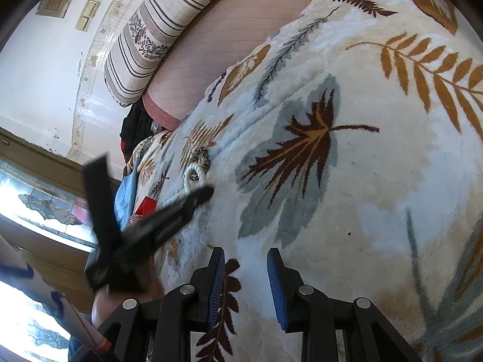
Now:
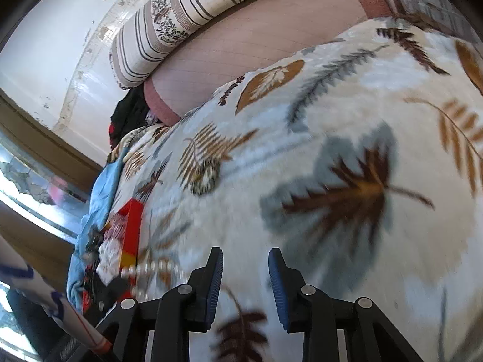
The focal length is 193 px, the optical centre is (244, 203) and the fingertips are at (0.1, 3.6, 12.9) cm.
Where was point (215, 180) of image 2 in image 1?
[207, 164]
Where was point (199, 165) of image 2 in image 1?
[193, 156]
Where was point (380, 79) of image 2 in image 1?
[326, 39]
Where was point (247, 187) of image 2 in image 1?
[227, 162]
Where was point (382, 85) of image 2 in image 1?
[327, 43]
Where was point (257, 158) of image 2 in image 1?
[233, 137]
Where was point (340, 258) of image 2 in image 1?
[294, 199]
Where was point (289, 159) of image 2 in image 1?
[255, 130]
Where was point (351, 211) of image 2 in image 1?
[302, 157]
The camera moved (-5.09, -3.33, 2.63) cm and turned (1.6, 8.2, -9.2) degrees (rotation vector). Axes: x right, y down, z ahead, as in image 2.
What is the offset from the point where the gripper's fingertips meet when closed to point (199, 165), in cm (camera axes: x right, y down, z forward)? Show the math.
Same point in image 1: (193, 156)
Lens distortion: small
Without the rotation = (193, 156) rotated by (-1.6, -8.2, 9.2) degrees = (171, 150)
Shift in x = 171 - 199 = -28 px
Pixels from centre = 171 - 244 = -73 px
Depth = (focal length * move right - pixels from centre * move ahead) / shift = (193 * (-5.09) - (-73) * 2.63) / (-28) = (-982.37 - (-191.99)) / (-28) = -790.38 / (-28) = 28.2 cm
Right of the camera ~ -6.9 cm
Down from the camera ~ -5.7 cm
From the fingertips = (right, down, depth) - fingertips = (-6.9, -5.7, 28.2) - (0.1, 3.6, 12.9) = (-7.0, -9.3, 15.3) cm
Between the fingers? no
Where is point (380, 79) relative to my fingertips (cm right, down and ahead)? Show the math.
Same point in image 1: (326, 39)
Lens distortion: too large to triangulate
Estimated depth ~ 15.0 cm
Right of the camera ~ 16.3 cm
Down from the camera ~ -14.8 cm
From the fingertips = (right, down, depth) - fingertips = (16.3, -14.8, 15.0) - (0.1, 3.6, 12.9) = (16.2, -18.4, 2.1) cm
Between the fingers? no
